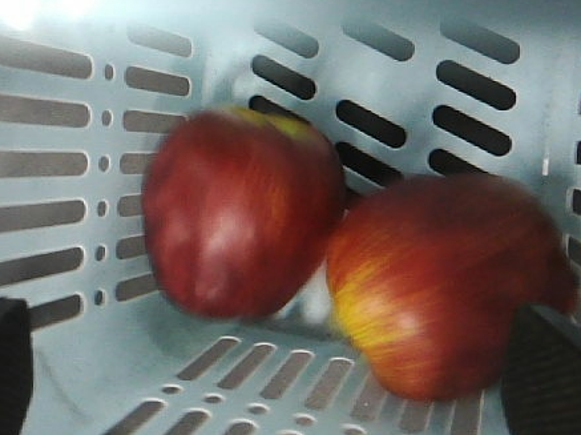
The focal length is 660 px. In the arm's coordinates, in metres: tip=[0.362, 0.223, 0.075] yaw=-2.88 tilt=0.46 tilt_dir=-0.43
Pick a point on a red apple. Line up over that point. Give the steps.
Red apple: at (243, 189)
Going straight down, the gripper lands at: (390, 255)
Gap right in the picture ≈ -0.047 m
Gap up in the picture ≈ 0.020 m
Picture right, in the arm's axes = (cos(yaw), sin(yaw)) = (cos(-2.88), sin(-2.88)) = (-0.966, -0.259)
Picture up, in the arm's axes = (-sin(yaw), cos(yaw)) = (0.259, -0.966)
Move = gap right · picture right + gap up · picture up = -0.047 · (-0.966, -0.259) + 0.020 · (0.259, -0.966) = (0.051, -0.007) m
New position = tip + move = (0.362, 0.223) + (0.051, -0.007) = (0.413, 0.216) m
Length of the move = √(0.051² + (-0.007)²) = 0.051 m
Lined up to begin with (within 0.02 m)? 0.051 ≥ 0.02, so no
